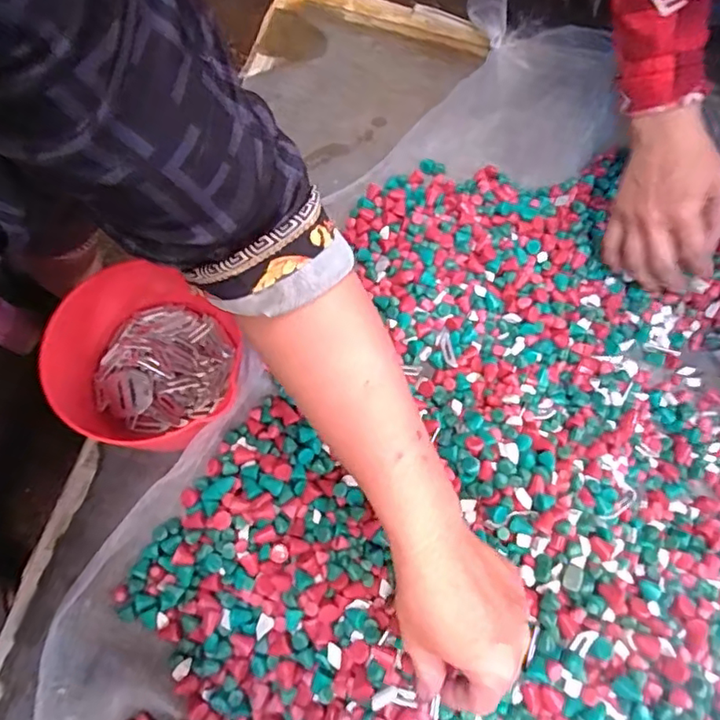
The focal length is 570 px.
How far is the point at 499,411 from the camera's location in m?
0.482

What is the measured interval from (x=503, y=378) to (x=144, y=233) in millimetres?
332

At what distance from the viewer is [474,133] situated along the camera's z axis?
1.999 feet

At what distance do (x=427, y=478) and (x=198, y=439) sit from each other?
0.210m

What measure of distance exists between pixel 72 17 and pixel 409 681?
40.5 cm

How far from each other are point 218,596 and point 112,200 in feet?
1.024

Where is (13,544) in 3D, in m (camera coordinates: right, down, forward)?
(-0.351, 0.187, 0.581)

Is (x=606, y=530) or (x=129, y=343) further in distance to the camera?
(x=129, y=343)

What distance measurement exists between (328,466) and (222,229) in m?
0.244

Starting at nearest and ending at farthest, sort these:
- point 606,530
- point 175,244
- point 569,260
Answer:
point 175,244, point 606,530, point 569,260

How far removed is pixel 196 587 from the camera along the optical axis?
441 millimetres

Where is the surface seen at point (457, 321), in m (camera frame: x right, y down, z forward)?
(0.092, -0.036, 0.537)

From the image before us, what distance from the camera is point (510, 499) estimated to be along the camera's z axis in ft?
1.449

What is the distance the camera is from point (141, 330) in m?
0.509

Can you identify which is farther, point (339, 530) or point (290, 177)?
point (339, 530)

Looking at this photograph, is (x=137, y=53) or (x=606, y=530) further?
(x=606, y=530)

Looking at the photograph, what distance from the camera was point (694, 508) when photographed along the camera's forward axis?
0.491 m

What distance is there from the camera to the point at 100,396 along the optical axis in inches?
19.41

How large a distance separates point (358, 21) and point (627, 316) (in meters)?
0.449

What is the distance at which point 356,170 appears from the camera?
1.925 ft

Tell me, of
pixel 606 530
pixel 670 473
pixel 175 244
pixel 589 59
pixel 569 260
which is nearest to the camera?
pixel 175 244

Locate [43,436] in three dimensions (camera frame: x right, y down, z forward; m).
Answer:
(-0.342, 0.083, 0.619)

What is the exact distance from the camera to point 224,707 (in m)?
0.405
